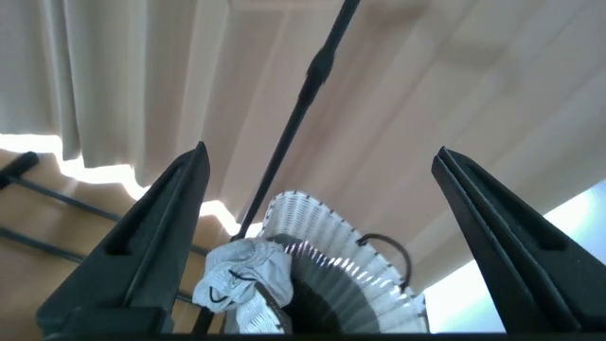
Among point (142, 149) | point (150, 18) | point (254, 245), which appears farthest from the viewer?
point (142, 149)

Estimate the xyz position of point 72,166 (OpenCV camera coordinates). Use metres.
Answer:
(-0.737, -0.020, 0.980)

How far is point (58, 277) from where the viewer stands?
0.795 meters

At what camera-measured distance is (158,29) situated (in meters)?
0.684

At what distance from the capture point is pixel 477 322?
918 millimetres

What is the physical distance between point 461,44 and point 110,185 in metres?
1.072

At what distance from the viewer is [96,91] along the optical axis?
2.677 feet

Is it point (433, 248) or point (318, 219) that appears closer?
point (318, 219)

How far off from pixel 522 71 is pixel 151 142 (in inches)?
38.83

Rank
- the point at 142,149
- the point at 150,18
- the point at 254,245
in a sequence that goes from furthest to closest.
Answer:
the point at 142,149 → the point at 150,18 → the point at 254,245

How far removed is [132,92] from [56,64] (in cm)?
18.5

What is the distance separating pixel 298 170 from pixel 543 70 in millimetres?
672

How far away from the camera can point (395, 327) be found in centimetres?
67.9

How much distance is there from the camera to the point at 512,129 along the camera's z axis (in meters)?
0.803

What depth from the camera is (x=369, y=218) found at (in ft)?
3.637

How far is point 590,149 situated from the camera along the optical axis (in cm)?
72.6

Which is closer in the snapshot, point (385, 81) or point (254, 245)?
point (254, 245)

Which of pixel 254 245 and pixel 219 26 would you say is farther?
pixel 219 26

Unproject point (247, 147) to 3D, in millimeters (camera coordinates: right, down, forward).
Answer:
(-162, -75, 927)

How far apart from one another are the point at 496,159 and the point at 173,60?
0.881m

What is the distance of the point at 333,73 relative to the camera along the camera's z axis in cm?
74.3

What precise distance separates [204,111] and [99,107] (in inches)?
11.56

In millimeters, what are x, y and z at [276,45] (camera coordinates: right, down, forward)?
(-56, -289, 701)
